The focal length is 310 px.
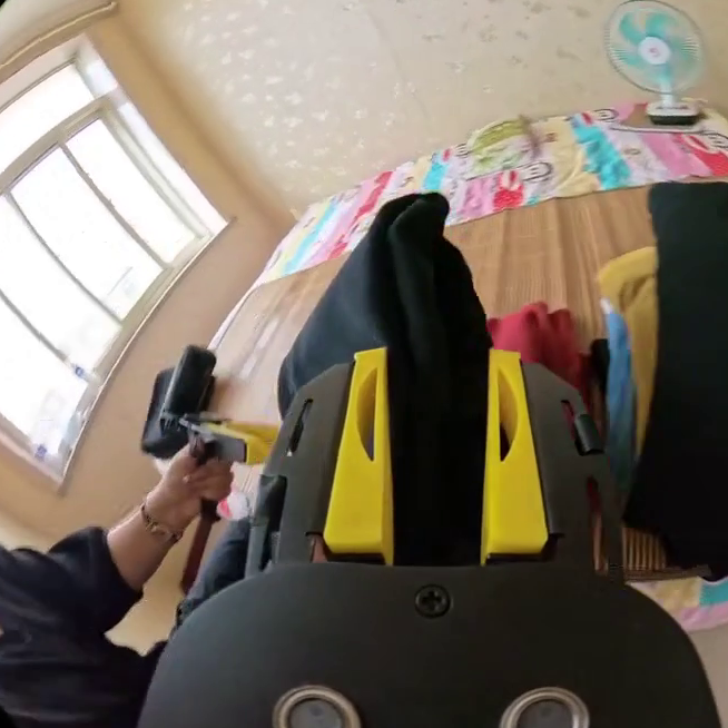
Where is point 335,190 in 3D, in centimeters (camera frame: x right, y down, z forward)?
(-20.6, -102.1, 171.4)

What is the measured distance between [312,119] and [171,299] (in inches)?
48.35

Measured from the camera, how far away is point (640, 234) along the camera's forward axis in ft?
1.352

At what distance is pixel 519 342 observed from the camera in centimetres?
35.7

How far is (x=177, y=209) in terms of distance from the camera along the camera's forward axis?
1.793 meters

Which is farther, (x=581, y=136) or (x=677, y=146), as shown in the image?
(x=581, y=136)

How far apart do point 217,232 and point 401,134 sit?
1307 mm

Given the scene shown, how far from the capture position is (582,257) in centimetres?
47.3

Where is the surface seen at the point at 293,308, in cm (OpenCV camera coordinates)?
(-24.6, -18.6, 106.4)

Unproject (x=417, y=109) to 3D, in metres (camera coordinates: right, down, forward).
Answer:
(0.184, -1.154, 1.128)

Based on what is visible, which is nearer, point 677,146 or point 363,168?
point 677,146

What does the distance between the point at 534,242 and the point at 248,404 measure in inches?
33.48

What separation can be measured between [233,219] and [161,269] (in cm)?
55.5

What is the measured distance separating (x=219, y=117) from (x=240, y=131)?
188mm

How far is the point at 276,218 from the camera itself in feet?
6.820

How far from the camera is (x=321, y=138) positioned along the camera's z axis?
144.7 cm

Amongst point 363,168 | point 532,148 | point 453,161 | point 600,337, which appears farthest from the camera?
point 363,168

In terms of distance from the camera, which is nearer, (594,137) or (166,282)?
(594,137)

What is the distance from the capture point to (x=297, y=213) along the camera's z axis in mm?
1974

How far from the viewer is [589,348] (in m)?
0.375

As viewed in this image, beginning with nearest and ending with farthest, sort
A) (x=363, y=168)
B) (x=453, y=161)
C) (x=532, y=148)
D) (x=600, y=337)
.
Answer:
(x=600, y=337), (x=532, y=148), (x=453, y=161), (x=363, y=168)

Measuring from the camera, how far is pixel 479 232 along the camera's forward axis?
70.1 cm

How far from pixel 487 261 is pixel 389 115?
1126 millimetres
